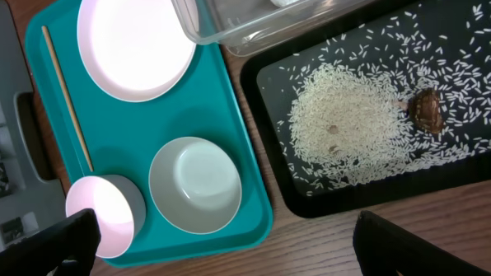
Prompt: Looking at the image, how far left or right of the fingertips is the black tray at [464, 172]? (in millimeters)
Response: 238 mm right, roughly.

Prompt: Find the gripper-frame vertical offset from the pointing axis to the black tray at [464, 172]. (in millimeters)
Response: Shift 80 mm down.

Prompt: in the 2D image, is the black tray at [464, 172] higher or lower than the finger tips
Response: In the 2D image, the black tray at [464, 172] appears higher than the finger tips.

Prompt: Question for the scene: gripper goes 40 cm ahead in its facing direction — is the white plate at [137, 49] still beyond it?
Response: no

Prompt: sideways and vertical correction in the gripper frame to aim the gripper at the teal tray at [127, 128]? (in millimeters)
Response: Go 146 mm left and 96 mm down.

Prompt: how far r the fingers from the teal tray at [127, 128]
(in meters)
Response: Distance is 0.334 m.

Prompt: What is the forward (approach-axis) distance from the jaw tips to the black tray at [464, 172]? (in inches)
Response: Approximately 6.0 in.

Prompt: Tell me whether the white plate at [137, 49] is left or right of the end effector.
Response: left

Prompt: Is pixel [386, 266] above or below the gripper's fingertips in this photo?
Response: In the photo, pixel [386, 266] is below the gripper's fingertips.

